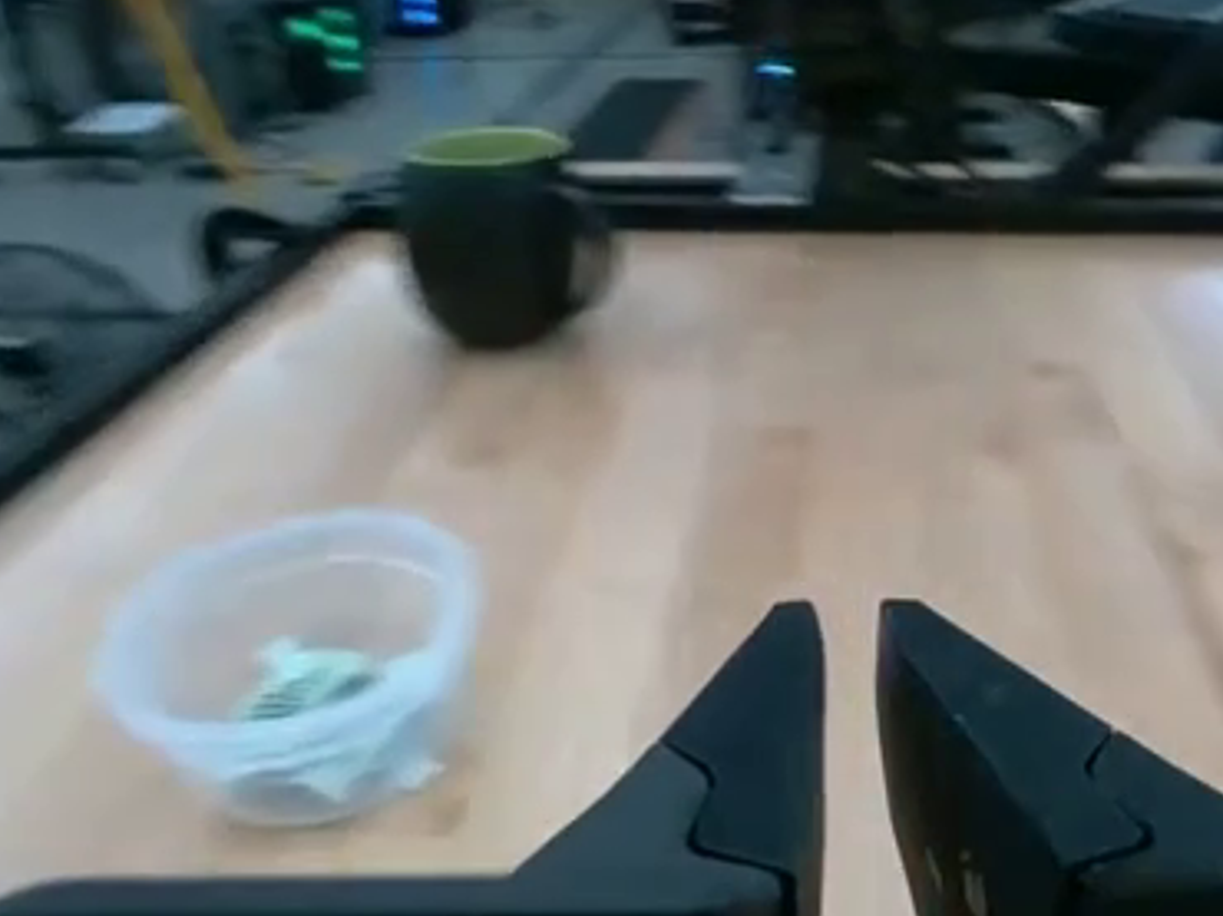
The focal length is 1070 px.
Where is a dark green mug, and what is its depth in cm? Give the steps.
Pixel: (490, 233)
Opposite edges: (450, 132), (549, 331)
Span in pixels = sqrt((549 - 450)^2 + (331 - 132)^2) = 222 px
Real span ≈ 12.0 cm
Depth = focal length * real span / span in pixels = 1070 * 12.0 / 222 = 57.8 cm
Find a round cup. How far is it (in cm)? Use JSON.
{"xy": [295, 666], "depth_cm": 35.7}
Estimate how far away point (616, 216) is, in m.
0.767
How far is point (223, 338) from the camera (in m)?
0.622
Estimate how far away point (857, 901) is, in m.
0.288
